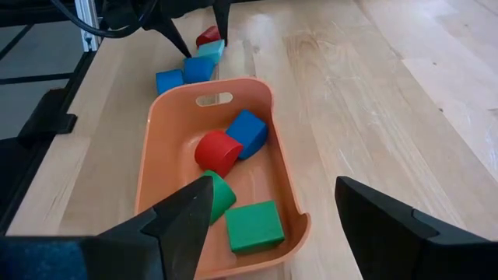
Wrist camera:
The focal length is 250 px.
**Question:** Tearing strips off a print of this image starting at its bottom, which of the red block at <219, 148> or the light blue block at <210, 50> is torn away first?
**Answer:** the red block

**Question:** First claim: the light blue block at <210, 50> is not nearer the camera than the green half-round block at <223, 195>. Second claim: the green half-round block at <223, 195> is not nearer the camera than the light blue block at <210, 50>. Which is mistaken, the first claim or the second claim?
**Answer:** the second claim

